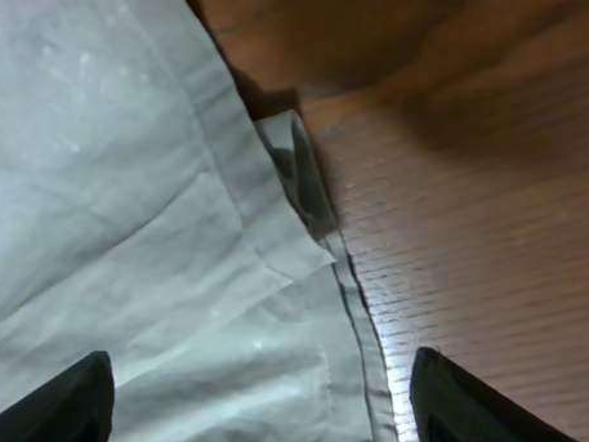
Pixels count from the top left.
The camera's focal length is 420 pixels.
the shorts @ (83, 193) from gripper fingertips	128 millimetres
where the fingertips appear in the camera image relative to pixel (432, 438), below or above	above
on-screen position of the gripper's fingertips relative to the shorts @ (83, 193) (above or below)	below
